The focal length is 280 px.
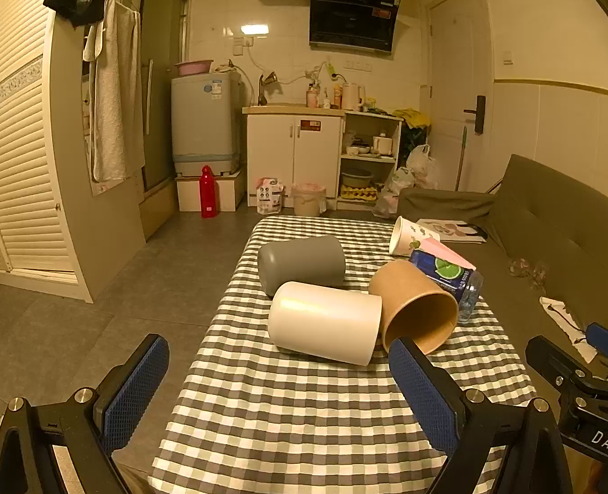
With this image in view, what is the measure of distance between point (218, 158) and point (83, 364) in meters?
1.615

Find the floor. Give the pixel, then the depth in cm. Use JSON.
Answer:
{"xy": [64, 334], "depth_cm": 76.0}

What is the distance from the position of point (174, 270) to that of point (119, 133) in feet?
2.448

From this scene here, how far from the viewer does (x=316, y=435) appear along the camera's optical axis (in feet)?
0.605

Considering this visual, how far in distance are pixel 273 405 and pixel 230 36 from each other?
8.656ft

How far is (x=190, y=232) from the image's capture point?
1.680 m

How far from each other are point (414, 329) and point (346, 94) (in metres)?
2.093

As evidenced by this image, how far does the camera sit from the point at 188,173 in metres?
1.900

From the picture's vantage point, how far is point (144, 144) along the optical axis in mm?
1441

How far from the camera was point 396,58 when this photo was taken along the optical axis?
1939 millimetres

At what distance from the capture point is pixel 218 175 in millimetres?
1941

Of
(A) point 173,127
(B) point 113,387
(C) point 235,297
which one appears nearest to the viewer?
(B) point 113,387

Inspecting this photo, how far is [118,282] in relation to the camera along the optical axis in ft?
3.700

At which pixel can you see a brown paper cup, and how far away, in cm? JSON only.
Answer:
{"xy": [418, 307], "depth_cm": 31.6}

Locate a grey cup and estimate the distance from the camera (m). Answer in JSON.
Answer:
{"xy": [302, 263], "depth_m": 0.328}

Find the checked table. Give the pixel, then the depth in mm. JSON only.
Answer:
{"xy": [288, 424], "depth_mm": 193}

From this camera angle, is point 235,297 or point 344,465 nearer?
point 344,465

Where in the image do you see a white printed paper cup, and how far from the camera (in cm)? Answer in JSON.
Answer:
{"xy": [407, 236], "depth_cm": 44.6}

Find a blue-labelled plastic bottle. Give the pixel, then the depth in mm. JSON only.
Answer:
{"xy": [452, 278], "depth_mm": 309}

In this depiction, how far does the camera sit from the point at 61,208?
755mm

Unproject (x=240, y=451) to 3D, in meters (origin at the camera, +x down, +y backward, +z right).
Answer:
(0.157, -0.164, -0.045)

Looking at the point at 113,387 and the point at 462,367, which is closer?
the point at 113,387

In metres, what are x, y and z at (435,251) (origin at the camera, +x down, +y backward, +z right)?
(0.005, -0.384, 0.200)
